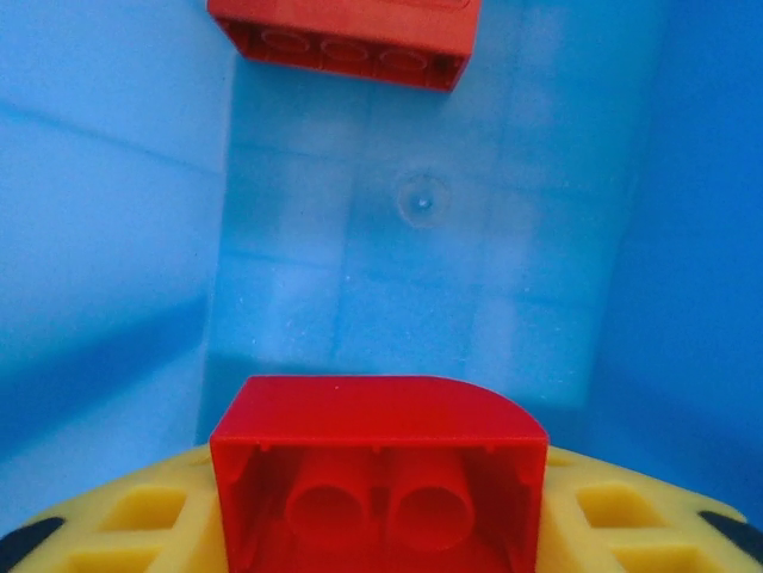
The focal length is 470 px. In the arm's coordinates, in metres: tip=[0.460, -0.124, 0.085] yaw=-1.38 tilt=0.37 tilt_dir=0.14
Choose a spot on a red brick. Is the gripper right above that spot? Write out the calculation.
Red brick: at (379, 478)
Going straight down, the gripper lands at: (378, 465)
Error right in the image: about 0.000 m
Error up in the image: about 0.011 m, after correcting for the viewing angle (in raw pixels, the point is below the landing spot)
Image right, in the arm's axes = (cos(yaw), sin(yaw)) = (cos(-1.38), sin(-1.38)) = (0.190, -0.982)
Image up, in the arm's axes = (-sin(yaw), cos(yaw)) = (0.982, 0.190)
Move = error right * image right + error up * image up = 0.000 * (0.190, -0.982) + 0.011 * (0.982, 0.190) = (0.011, 0.002) m
Goal = tip + move = (0.460, -0.124) + (0.011, 0.002) = (0.471, -0.122) m
Distance to move = sqrt(0.011^2 + 0.002^2) = 0.011 m
Lined up (within 0.02 m)? 0.011 < 0.02, so yes
